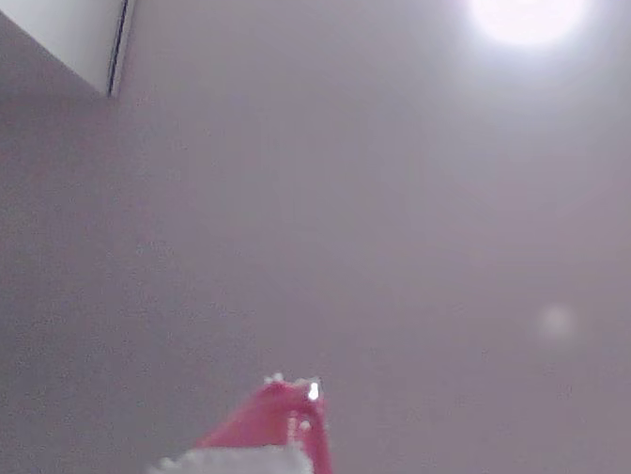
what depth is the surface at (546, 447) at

Around 41.0 centimeters.

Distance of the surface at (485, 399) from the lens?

Around 41.7 centimeters.

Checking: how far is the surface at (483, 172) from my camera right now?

Around 42.8 centimeters.

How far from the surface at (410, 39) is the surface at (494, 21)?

Around 3.3 centimeters.

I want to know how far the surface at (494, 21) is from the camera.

Around 43.6 centimeters.

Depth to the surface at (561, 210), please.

Around 42.2 centimeters.

